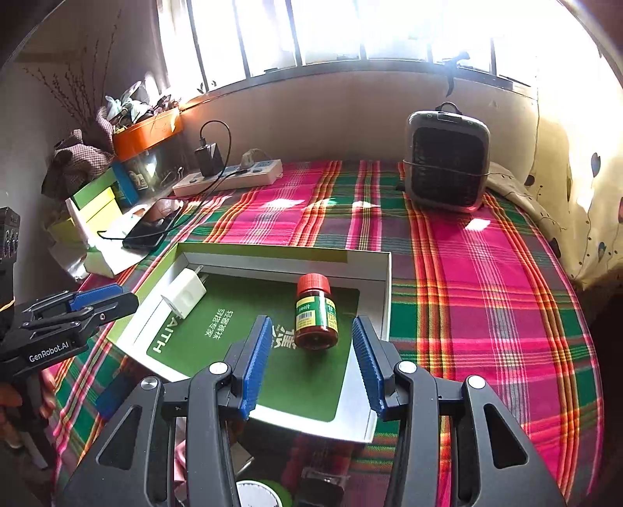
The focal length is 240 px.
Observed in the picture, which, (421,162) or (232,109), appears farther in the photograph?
(232,109)

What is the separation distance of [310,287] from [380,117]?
1.374 ft

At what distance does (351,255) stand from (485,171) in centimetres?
21.7

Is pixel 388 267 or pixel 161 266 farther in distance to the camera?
pixel 161 266

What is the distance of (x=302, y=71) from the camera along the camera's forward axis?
40.1 centimetres

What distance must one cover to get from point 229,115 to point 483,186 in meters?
0.586

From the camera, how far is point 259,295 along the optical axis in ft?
0.747

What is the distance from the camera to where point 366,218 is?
0.304 metres

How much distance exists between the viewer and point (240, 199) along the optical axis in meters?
0.401

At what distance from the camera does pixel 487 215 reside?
0.911 ft

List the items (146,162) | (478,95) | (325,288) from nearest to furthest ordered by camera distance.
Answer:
(325,288) → (478,95) → (146,162)

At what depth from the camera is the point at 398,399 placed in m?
0.066

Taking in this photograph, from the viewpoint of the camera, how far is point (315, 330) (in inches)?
6.21

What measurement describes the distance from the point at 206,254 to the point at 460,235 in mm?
307

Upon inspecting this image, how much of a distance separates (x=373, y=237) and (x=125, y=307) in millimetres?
262

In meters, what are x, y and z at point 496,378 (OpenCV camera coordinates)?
(0.144, 0.090, 0.127)

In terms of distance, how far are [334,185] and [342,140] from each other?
6.49 inches

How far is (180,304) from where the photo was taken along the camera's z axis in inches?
8.21

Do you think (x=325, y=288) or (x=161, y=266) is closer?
(x=325, y=288)

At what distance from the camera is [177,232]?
35.6 centimetres

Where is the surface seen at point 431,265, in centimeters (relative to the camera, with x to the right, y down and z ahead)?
(12.5, 0.3, 22.5)

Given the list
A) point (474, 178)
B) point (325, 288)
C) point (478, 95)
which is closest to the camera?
point (325, 288)

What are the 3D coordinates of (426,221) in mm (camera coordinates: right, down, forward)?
(150, -52, 279)
